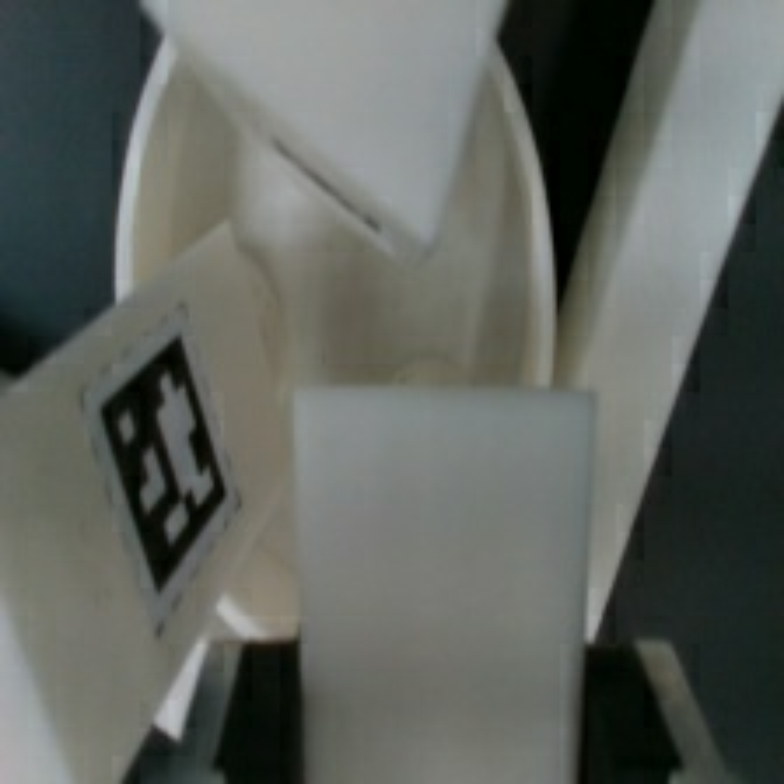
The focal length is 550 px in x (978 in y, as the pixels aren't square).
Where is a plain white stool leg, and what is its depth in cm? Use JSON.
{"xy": [439, 561], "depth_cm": 7.4}
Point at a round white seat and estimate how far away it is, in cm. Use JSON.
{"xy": [330, 295], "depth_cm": 14.4}
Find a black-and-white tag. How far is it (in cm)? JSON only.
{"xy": [159, 449], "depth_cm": 9.8}
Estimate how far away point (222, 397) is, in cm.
11.3
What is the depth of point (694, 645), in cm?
16.2
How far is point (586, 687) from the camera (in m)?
0.078
